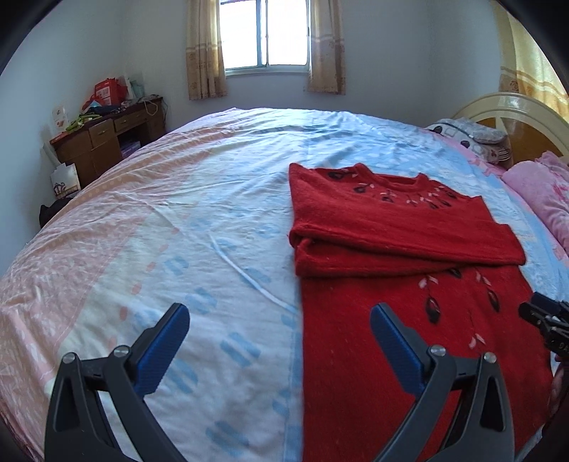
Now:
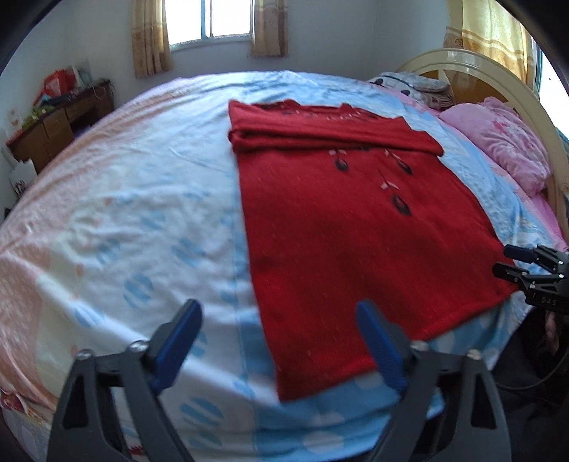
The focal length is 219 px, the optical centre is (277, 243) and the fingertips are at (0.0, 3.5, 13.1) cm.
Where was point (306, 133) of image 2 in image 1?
[393, 246]
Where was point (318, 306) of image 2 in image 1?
out of view
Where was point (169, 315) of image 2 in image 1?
out of view
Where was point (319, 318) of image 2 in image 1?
out of view
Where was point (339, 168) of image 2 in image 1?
[430, 318]
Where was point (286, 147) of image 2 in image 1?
[367, 275]
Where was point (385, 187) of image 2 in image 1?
[473, 346]
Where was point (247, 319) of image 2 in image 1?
out of view
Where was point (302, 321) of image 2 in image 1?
out of view
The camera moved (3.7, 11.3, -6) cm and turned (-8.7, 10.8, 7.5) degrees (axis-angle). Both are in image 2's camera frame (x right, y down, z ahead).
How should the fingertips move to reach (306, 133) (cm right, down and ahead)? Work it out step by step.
Match in image 1: (393, 246)
Lens distortion: too large to triangulate
Depth by eye ~ 27.3 cm
Right of the camera ~ 3.9 cm
Down from the camera ~ -15.2 cm
From the fingertips = (right, down, depth) - fingertips = (3.9, -15.2, 27.3) - (0.0, 3.5, 13.1) = (3.9, -18.7, 14.2) cm
Between the fingers? no
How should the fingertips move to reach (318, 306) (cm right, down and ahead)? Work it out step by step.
Match in image 1: out of view, so can't triangulate
Depth by eye ~ 14.5 cm
Right of the camera ~ 2.9 cm
Down from the camera ~ 4.4 cm
From the fingertips = (right, down, depth) - fingertips = (2.9, 4.4, 14.5) - (0.0, 3.5, 13.1) = (2.9, 0.9, 1.4) cm
Between the fingers? maybe
